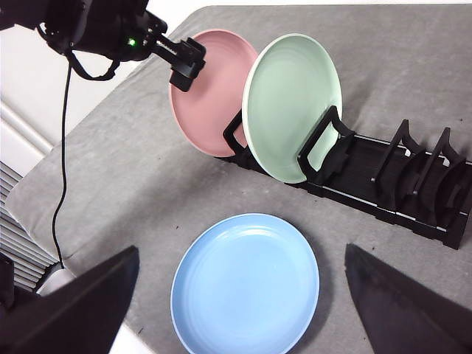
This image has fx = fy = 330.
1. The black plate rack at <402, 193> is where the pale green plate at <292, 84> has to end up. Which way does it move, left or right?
right
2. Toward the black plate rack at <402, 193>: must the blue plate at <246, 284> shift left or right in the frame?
right
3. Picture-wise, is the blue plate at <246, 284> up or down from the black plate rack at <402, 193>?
down
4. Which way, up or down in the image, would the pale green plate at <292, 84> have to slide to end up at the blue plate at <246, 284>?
down
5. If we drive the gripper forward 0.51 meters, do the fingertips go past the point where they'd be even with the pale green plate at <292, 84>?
yes
